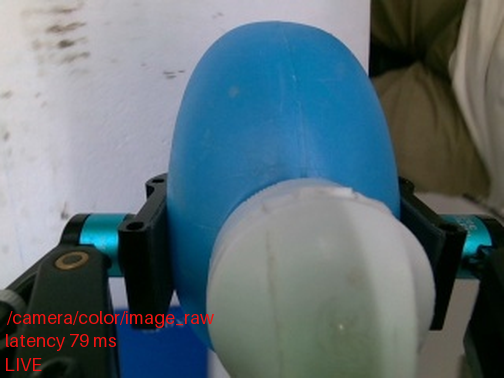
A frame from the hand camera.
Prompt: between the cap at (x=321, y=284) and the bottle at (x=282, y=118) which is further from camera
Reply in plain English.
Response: As for the cap at (x=321, y=284) and the bottle at (x=282, y=118), the farther away is the bottle.

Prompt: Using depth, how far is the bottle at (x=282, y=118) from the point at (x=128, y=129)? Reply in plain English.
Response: Straight-line distance, the bottle at (x=282, y=118) to the point at (x=128, y=129): 22.3 centimetres.

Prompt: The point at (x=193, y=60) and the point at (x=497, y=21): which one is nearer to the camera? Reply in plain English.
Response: Between the point at (x=497, y=21) and the point at (x=193, y=60), the nearer to the camera turns out to be the point at (x=193, y=60).

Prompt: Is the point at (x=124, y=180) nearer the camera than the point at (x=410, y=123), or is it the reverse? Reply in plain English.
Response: Of the point at (x=124, y=180) and the point at (x=410, y=123), the shallower in depth is the point at (x=124, y=180).

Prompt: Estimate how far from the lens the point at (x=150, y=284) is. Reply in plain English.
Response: Along the camera's viewing axis, the point at (x=150, y=284) is 8.2 centimetres out.

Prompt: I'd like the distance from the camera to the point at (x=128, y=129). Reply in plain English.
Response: From where the picture was taken, the point at (x=128, y=129) is about 27.3 centimetres away.

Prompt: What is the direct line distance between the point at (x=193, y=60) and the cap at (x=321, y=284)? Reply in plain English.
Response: As the crow flies, the point at (x=193, y=60) to the cap at (x=321, y=284) is 25.1 centimetres.

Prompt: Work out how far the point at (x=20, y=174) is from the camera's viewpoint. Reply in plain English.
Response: The z-distance from the camera to the point at (x=20, y=174) is 27.1 centimetres.

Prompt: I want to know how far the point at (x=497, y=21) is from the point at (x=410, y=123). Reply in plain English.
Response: Taking depth into account, the point at (x=497, y=21) and the point at (x=410, y=123) are 12.8 centimetres apart.

